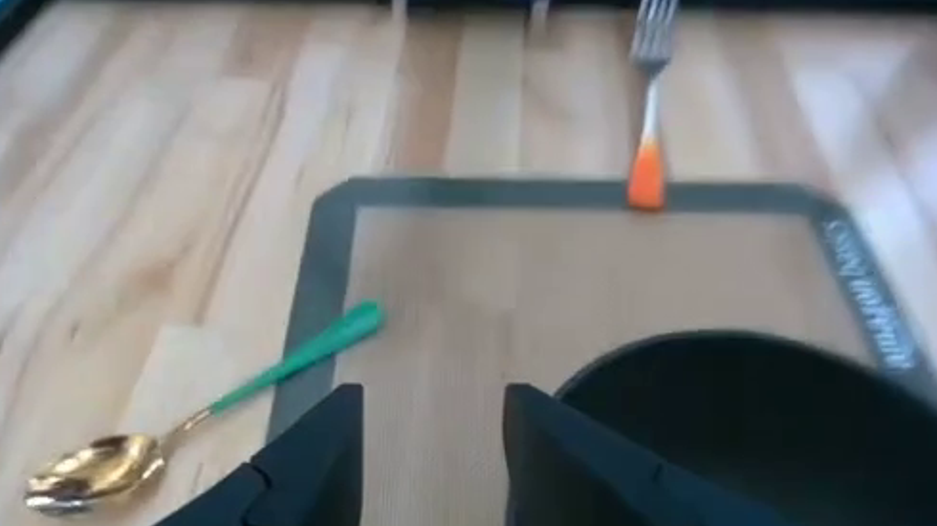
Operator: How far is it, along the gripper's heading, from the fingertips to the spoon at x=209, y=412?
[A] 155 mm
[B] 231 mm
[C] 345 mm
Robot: A
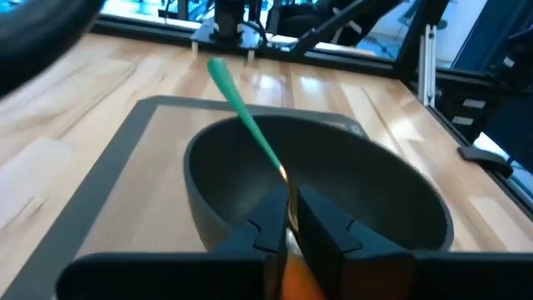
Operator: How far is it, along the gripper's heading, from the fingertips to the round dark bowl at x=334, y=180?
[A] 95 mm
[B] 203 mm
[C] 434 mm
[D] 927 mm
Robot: A
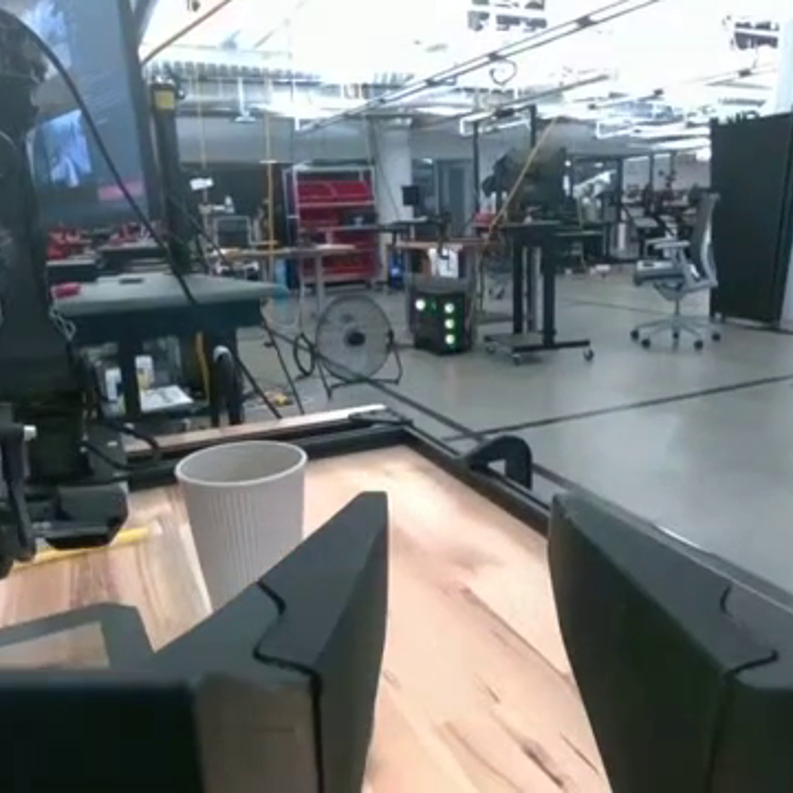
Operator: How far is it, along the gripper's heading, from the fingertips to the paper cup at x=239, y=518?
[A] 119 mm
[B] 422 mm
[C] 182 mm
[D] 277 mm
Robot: D
